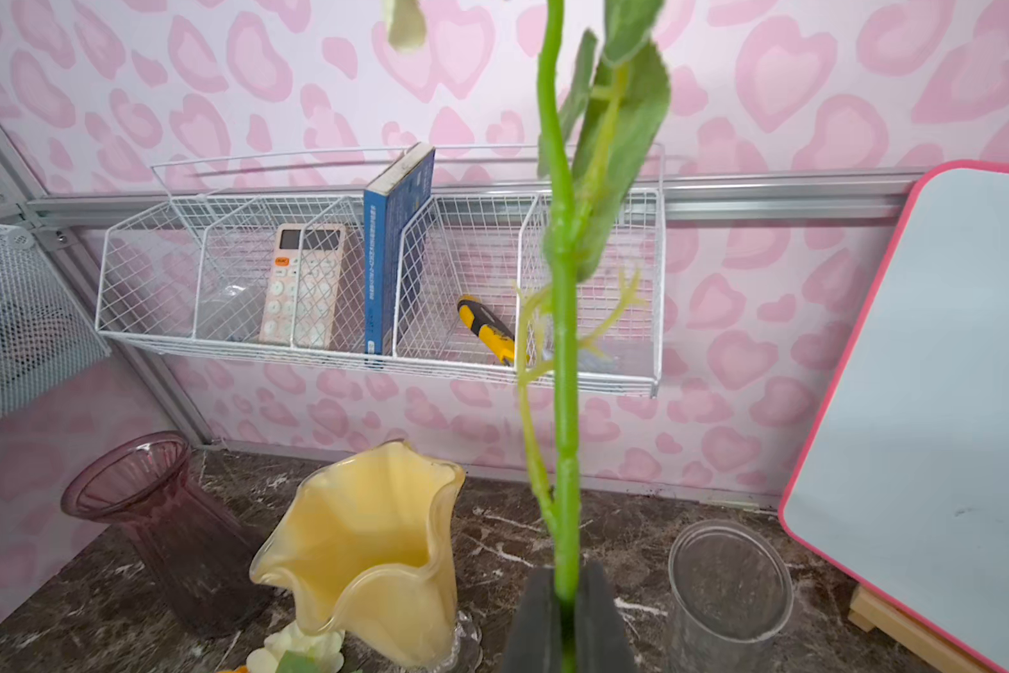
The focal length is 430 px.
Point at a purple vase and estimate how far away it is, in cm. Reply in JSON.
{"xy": [209, 557], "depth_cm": 45.5}
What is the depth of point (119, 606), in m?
0.538
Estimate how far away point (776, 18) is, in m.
0.338
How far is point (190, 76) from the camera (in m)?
0.458
